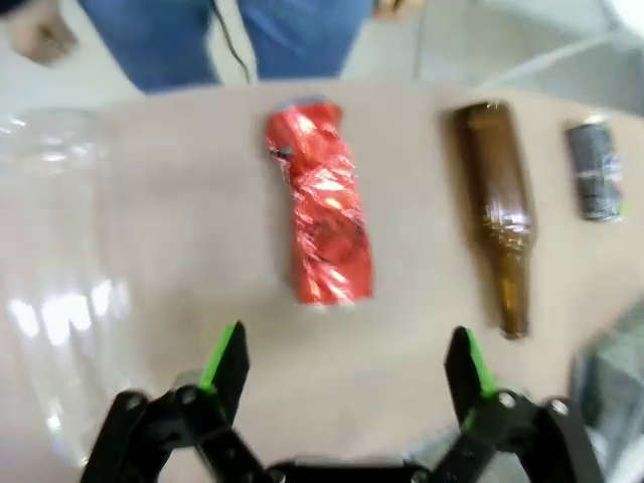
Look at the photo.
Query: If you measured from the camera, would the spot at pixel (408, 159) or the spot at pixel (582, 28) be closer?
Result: The spot at pixel (408, 159).
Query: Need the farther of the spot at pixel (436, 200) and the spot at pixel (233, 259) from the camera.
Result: The spot at pixel (436, 200).
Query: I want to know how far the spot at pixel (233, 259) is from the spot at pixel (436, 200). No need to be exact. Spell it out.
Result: Seventeen centimetres.
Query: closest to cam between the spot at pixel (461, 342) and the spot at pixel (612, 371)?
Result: The spot at pixel (461, 342).
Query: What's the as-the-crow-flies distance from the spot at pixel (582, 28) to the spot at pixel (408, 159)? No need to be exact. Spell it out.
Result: Two hundred forty-seven centimetres.
